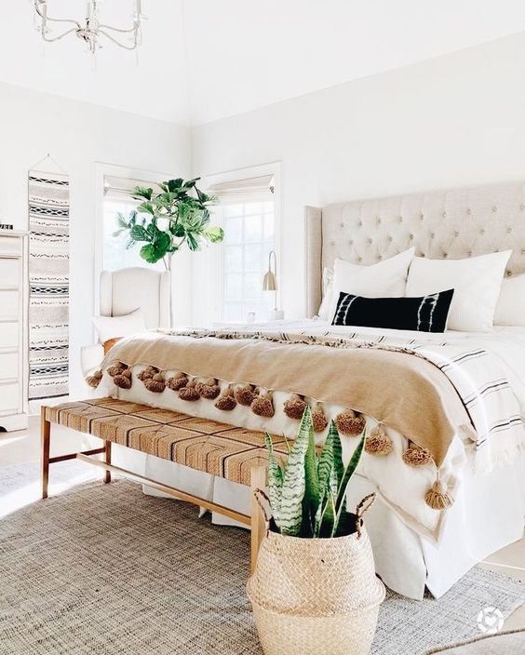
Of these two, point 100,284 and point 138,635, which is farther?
point 100,284

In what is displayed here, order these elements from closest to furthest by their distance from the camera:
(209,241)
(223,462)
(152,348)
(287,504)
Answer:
(287,504), (223,462), (152,348), (209,241)

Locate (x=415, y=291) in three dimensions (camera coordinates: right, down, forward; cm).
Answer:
(89, -21, 369)

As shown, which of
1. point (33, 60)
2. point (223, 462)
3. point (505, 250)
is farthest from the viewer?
point (33, 60)

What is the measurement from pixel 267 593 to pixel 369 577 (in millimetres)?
258

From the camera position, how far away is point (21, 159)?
4918mm

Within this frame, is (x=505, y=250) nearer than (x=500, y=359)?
No

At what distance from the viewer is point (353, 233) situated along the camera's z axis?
4645 mm

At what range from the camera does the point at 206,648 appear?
1719 millimetres

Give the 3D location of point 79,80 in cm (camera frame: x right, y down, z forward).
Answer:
(-148, -201, 515)

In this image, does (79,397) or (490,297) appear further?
(79,397)

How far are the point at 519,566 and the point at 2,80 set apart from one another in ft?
15.4

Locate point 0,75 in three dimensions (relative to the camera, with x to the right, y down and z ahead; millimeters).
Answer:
(-1964, -1888, 4758)

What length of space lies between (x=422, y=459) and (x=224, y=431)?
81cm

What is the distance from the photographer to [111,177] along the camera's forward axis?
5.49 metres

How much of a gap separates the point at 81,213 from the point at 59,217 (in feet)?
0.74

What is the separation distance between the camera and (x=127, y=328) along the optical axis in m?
4.84

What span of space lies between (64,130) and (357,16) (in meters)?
2.47

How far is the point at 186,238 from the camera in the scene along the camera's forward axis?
564 cm

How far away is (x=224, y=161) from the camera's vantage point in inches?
227

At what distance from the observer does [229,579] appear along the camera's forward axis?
6.97 ft

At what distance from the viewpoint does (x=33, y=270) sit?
16.3ft

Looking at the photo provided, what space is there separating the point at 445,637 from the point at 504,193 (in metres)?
2.81
